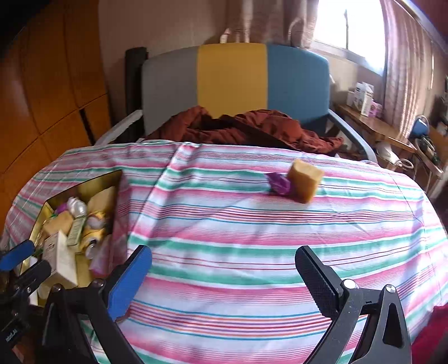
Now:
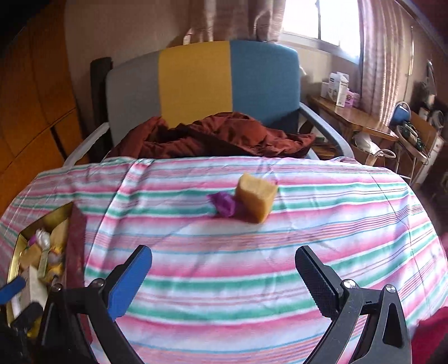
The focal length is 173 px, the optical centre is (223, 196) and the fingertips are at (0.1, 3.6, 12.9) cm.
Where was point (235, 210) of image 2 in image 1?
[290, 188]
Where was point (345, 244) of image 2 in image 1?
[374, 228]
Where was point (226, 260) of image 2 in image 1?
[282, 231]
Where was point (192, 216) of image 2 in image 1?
[248, 192]
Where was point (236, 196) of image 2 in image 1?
[289, 178]
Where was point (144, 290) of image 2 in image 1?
[202, 256]
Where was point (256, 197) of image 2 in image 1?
[309, 178]
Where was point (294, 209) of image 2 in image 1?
[333, 195]
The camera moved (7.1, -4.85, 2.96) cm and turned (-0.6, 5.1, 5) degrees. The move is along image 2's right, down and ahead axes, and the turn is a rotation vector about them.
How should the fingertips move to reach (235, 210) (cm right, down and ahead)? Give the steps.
Same point in image 1: (290, 188)
Lens distortion: too large to triangulate
Depth by eye ≈ 27.9 cm
Right of the camera ≈ 2.1 cm
Down from the camera ≈ 2.2 cm
Offset = (right, down, depth) - fingertips = (2.1, 2.2, 27.9) - (0.1, 3.6, 12.9) = (2.0, -1.4, 15.0) cm
Between the fingers? no
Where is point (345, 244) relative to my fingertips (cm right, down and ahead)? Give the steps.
Same point in image 1: (374, 228)
Lens distortion: too large to triangulate
Depth by eye ≈ 24.6 cm
Right of the camera ≈ 22.0 cm
Down from the camera ≈ 8.6 cm
Offset = (right, down, depth) - fingertips = (22.0, 8.6, 24.6) - (0.1, 3.6, 12.9) = (21.9, 5.0, 11.7) cm
Between the fingers? no
